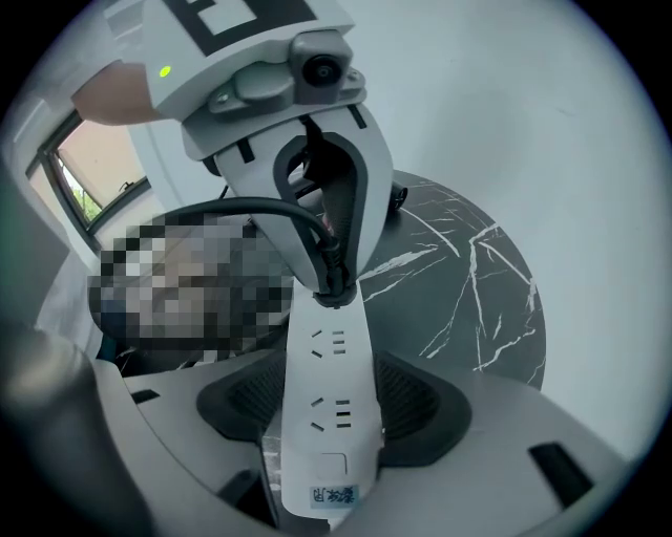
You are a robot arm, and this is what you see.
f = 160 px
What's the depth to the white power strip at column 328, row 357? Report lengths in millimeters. Close to 88 mm.
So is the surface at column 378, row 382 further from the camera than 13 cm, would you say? No.
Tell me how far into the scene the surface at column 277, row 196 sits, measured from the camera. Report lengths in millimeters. About 68 mm.
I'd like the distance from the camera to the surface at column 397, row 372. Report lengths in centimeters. 6.5 cm, roughly.
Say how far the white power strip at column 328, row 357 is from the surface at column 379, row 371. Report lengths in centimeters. About 3.1 cm apart.
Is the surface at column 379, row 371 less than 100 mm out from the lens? Yes.
